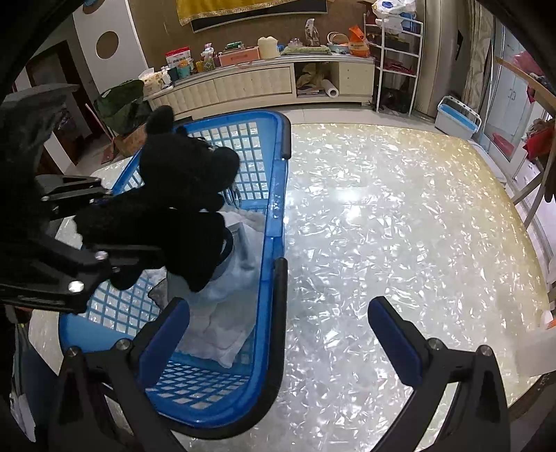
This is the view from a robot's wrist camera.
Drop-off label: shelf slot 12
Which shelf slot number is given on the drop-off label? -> Slot 12
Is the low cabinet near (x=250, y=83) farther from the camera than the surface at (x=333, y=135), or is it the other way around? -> the low cabinet near (x=250, y=83)
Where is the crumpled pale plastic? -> In the blue basket
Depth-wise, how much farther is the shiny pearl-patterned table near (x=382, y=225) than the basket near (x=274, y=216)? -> 140 millimeters
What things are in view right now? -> I can see a blue basket, crumpled plastic, a shiny table, a black robotic gripper, a cabinet with items on top, and a white rack.
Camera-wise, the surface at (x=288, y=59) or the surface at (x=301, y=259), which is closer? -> the surface at (x=301, y=259)
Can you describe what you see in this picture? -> A black robotic gripper is over a blue basket with pale plastic wrapping inside, on a shiny patterned table in a room with a cluttered cabinet at the back.
